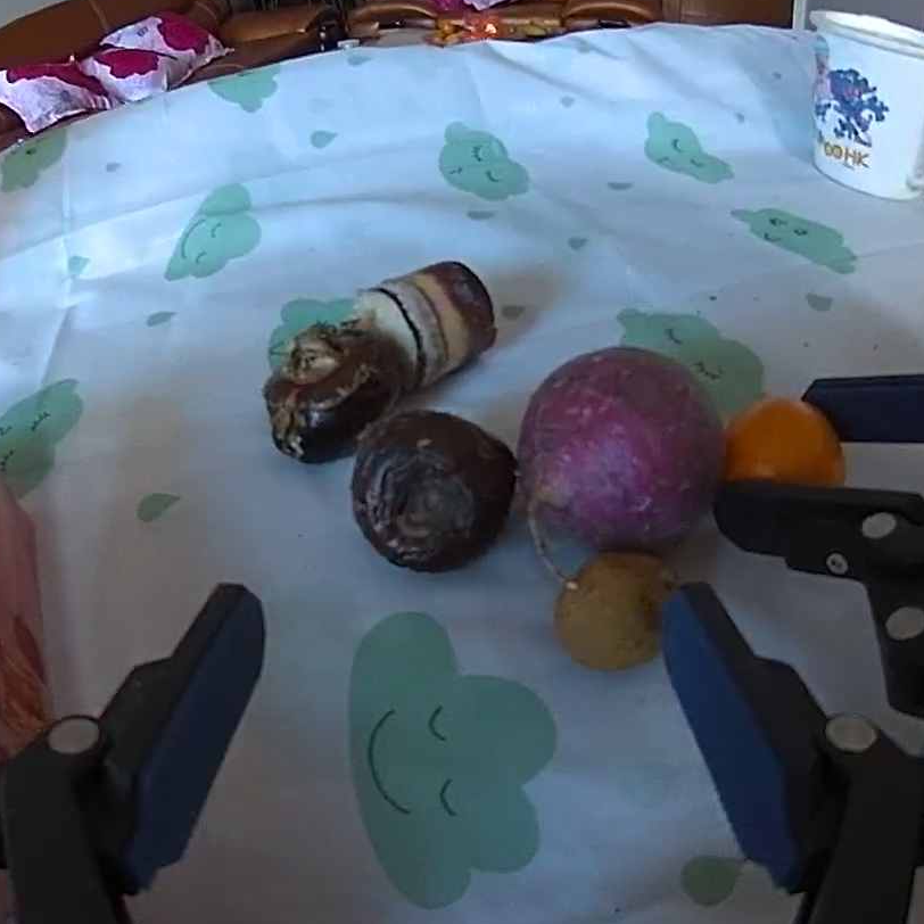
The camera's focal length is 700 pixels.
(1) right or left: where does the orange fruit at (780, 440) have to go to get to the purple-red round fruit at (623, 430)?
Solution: left
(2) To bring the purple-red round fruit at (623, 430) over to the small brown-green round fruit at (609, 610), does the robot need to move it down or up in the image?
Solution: down
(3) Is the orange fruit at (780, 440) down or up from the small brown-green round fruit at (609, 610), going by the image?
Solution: up
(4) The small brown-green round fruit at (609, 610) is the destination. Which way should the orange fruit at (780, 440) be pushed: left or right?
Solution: left
